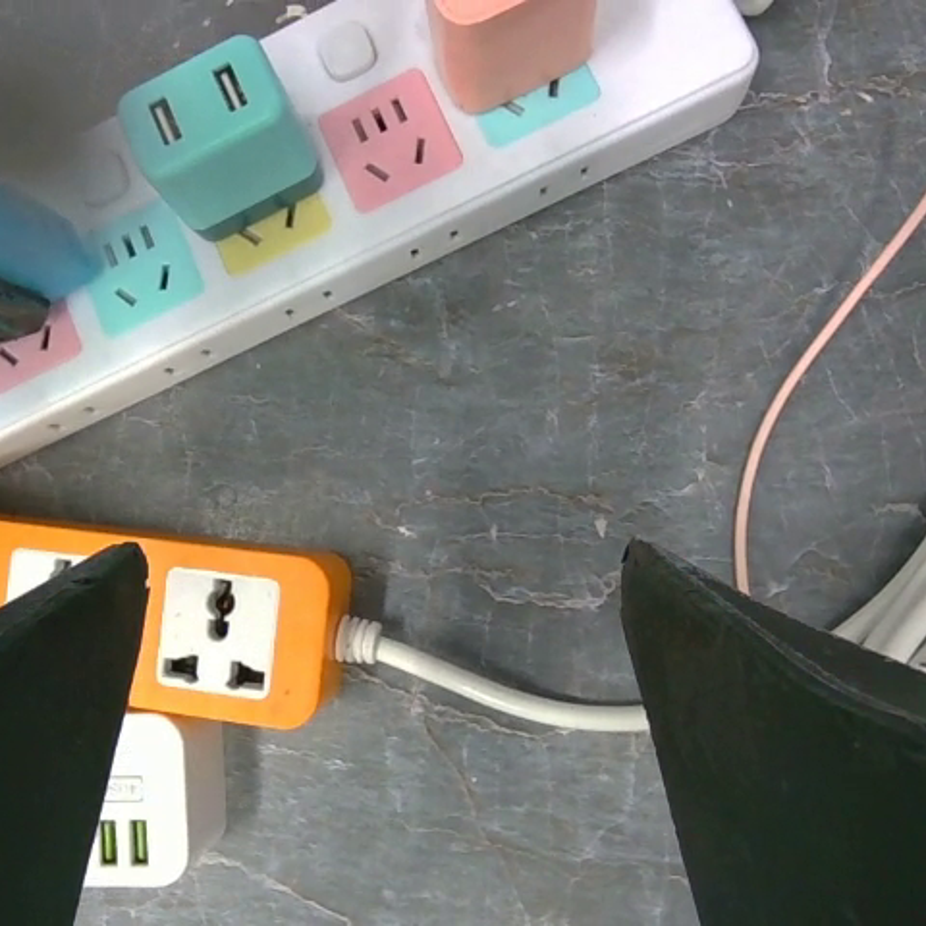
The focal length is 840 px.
**Horizontally speaking, is the free pink socket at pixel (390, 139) between the teal adapter and the right edge of the image?**
Yes.

**Which direction, left or right, would a camera pan that heads toward the teal adapter?**
Left.

**If a tool must reach the free pink socket from the side not facing the orange power strip, is that left or right, from the camera's view?**
Right.

